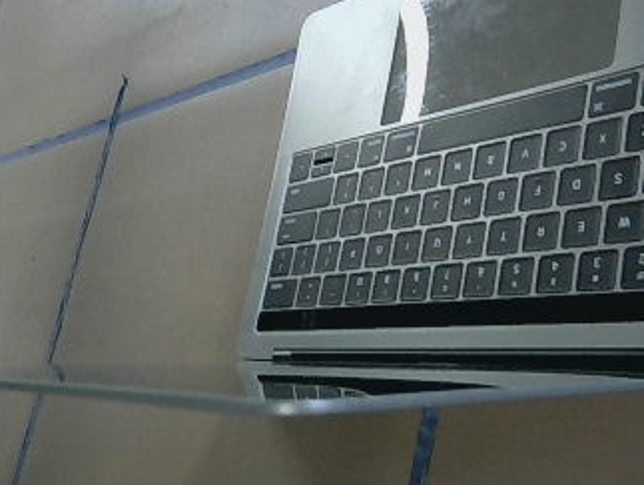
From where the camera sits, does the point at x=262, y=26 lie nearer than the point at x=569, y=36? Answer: Nope.
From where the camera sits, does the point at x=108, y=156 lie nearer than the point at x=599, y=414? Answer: Nope.
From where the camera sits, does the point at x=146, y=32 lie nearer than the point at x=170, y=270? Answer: Nope.
